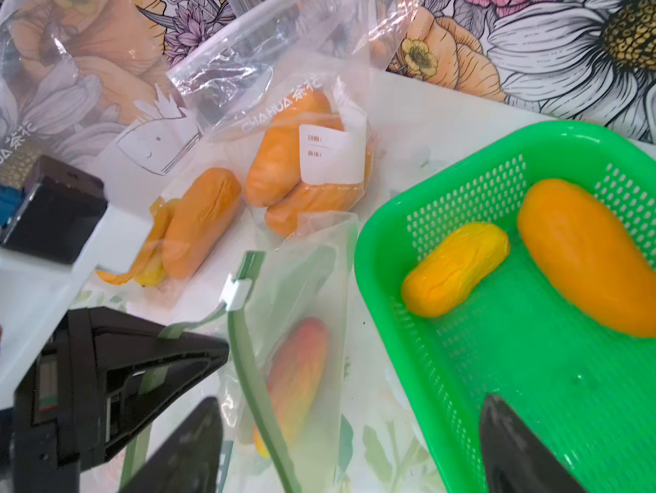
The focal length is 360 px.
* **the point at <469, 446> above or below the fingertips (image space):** below
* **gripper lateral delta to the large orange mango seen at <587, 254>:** right: 19.8 cm
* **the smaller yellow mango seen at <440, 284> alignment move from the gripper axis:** right: 8.4 cm / down: 13.0 cm
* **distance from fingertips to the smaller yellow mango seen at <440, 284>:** 26.5 cm
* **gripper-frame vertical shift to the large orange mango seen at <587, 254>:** down: 8.4 cm
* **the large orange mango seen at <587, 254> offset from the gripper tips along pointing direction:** 19.4 cm
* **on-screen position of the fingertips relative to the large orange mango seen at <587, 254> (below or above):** below
